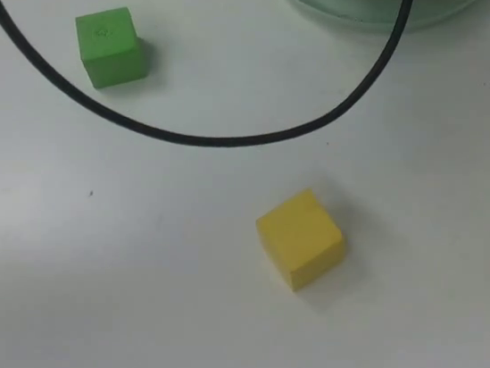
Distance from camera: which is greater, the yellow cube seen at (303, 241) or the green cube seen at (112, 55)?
green cube
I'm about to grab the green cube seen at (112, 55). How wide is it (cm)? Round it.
4
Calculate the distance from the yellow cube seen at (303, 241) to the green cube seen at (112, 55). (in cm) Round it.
17
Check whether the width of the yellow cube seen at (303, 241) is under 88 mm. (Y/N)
Y
